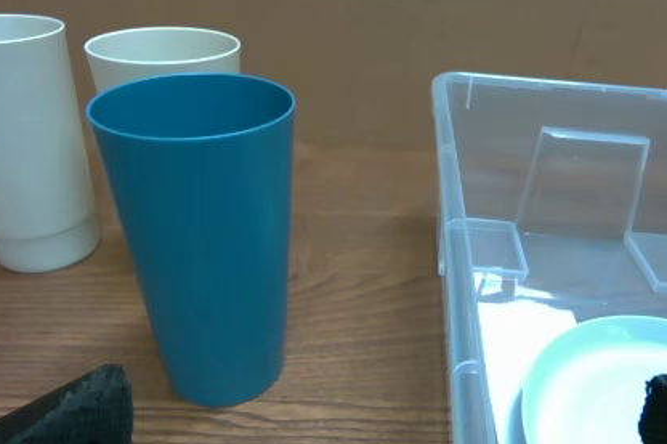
Please find the distance between the container at <634, 196> and the gripper's fingertips. Give it in centimeters.
Close to 42.4 centimetres.
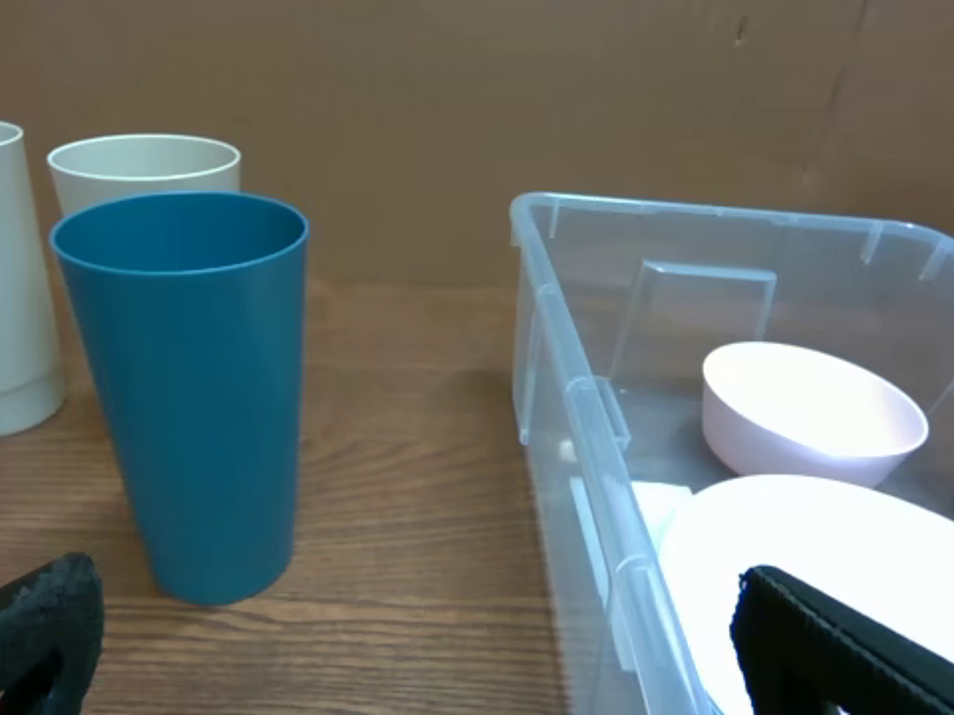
Please find the distance between the container at <656, 281> and the gripper's fingertips. Give it in centimeters.
Close to 37.3 centimetres.
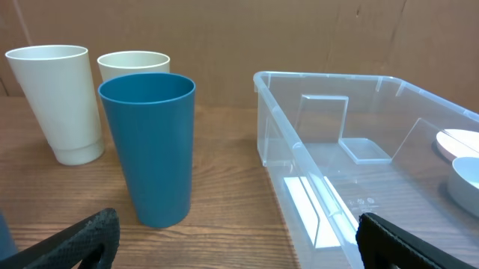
Please find the distance between the container at <349, 126> and the gripper's fingertips. Give it in centimeters.
Close to 41.8 centimetres.
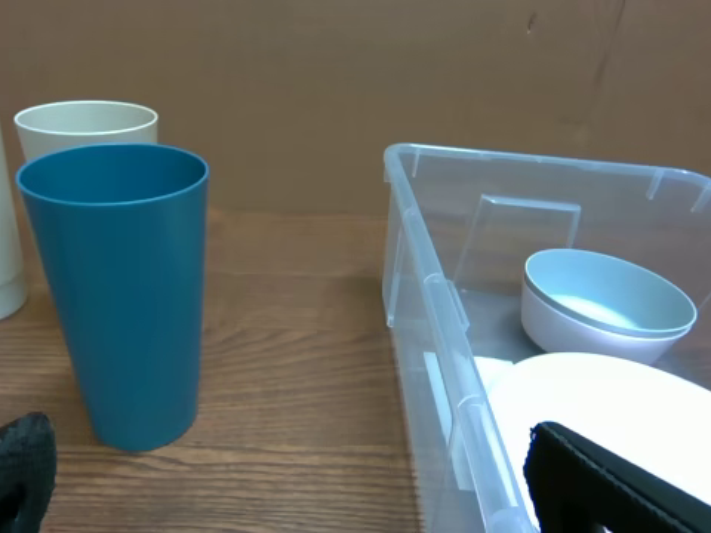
Please find the distance between the container at <486, 206> and the gripper's fingertips. Give it in centimeters.
Close to 38.6 centimetres.
